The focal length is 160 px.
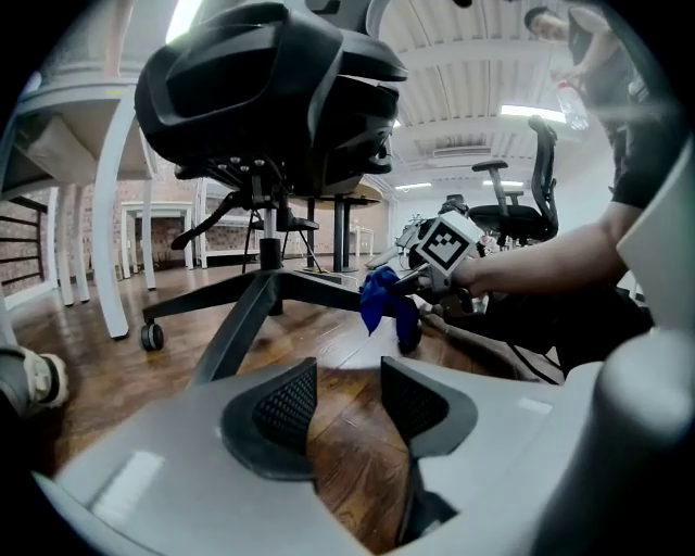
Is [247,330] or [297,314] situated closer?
[247,330]

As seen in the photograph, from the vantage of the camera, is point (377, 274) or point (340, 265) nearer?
point (377, 274)

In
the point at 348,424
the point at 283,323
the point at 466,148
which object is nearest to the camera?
the point at 348,424

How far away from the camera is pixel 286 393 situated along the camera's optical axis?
0.07m

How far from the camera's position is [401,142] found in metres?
3.20

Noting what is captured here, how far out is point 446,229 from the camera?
0.665 ft

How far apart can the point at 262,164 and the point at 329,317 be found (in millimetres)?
437

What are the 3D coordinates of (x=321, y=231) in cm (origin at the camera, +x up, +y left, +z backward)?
(103.2, 59.4, -368.3)

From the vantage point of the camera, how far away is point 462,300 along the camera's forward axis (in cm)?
23.3

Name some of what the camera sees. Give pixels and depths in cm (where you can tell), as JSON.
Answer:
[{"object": "leg", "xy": [234, 327], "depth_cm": 18.6}, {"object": "cloth", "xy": [380, 299], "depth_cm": 30.1}, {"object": "black office chair", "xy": [273, 99]}]

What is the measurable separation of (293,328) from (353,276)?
860mm

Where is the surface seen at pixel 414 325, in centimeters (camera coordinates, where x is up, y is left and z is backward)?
(-10.1, -13.7, -31.5)

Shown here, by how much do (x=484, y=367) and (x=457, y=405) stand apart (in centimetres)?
34.3

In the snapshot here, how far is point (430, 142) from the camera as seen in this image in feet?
9.95

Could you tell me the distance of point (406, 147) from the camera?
334.4cm

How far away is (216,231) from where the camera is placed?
6.711 feet

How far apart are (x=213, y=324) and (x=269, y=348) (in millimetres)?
238

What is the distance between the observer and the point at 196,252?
1660mm
